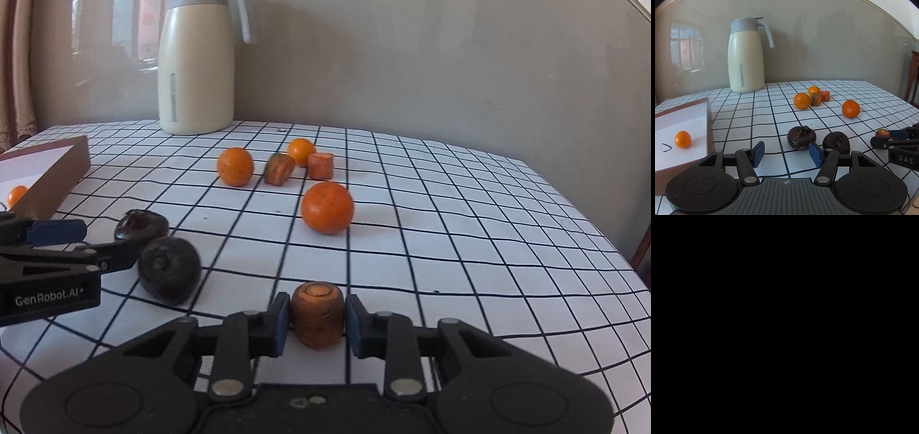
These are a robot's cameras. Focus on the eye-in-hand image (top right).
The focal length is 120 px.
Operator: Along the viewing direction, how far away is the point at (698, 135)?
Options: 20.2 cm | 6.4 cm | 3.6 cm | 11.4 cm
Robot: 20.2 cm
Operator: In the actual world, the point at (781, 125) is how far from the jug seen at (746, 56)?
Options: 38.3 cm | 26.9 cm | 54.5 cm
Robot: 26.9 cm
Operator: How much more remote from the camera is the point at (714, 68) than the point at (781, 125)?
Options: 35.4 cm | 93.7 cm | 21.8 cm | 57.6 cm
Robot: 21.8 cm
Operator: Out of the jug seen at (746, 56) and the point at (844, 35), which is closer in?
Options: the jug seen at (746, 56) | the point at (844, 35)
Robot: the jug seen at (746, 56)
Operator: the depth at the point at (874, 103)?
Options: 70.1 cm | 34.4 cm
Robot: 34.4 cm
